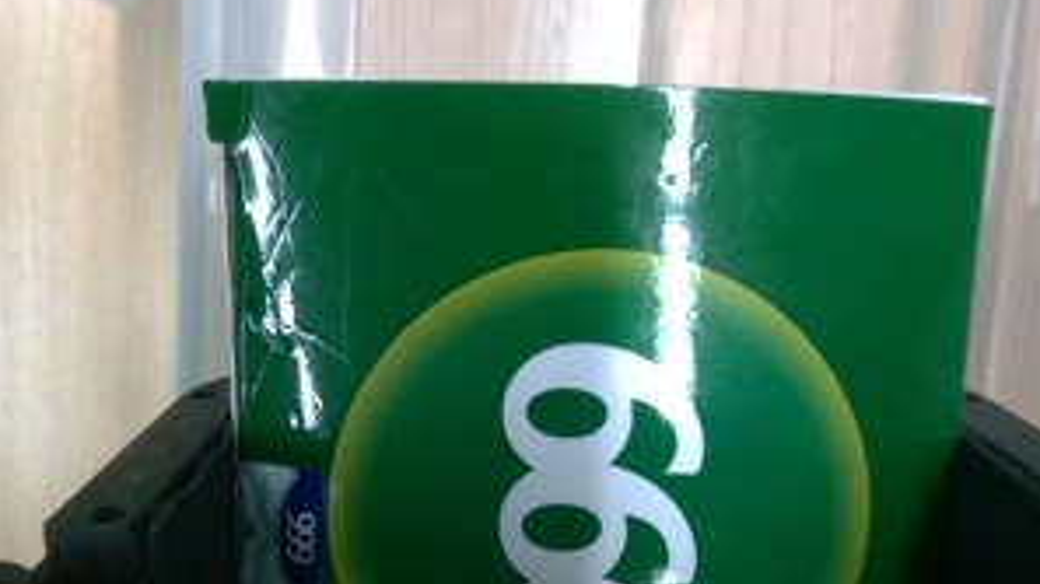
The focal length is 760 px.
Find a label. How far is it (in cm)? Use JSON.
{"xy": [600, 515], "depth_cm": 7.6}
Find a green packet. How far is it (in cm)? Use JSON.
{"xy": [600, 295], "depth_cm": 7.3}
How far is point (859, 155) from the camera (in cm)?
7.1
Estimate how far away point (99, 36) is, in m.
0.189
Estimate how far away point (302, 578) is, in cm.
8.0
